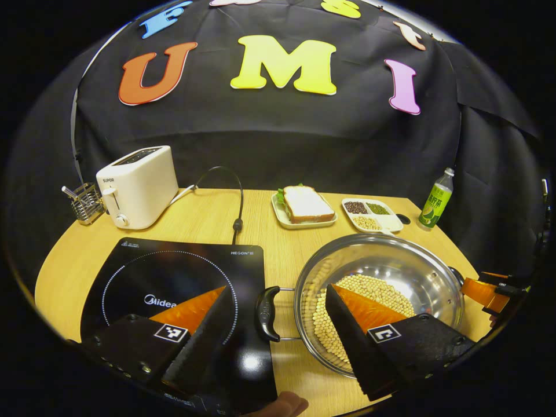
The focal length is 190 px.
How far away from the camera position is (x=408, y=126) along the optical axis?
19.11 inches

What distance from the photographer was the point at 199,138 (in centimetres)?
51.8

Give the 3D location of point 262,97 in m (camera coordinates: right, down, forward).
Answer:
(-0.050, -0.389, 0.472)

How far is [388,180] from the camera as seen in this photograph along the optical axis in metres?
0.595

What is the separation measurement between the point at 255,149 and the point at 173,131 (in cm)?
29.1

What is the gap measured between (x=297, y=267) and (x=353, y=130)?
50.8 centimetres

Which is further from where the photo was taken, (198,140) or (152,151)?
(198,140)

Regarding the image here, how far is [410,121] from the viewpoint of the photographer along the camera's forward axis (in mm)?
473

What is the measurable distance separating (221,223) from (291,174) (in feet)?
1.057

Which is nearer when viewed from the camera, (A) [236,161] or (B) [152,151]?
(B) [152,151]

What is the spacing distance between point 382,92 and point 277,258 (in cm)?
66.4

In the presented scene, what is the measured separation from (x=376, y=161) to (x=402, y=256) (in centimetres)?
45.1

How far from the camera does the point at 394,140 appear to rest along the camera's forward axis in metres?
0.521

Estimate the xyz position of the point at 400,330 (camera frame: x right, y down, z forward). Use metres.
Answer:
(0.061, 0.069, 0.057)

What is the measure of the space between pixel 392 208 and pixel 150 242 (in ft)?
1.998

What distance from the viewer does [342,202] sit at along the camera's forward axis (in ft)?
1.557

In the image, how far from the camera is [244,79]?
0.435m

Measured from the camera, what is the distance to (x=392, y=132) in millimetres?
507

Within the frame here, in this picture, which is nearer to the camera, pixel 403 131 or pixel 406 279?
pixel 406 279

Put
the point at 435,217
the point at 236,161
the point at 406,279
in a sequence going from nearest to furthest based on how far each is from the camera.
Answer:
1. the point at 406,279
2. the point at 435,217
3. the point at 236,161

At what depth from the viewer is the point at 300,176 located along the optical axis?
0.612 metres

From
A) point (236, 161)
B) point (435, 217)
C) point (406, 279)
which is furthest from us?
point (236, 161)

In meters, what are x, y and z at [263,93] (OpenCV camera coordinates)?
(-0.047, -0.402, 0.466)
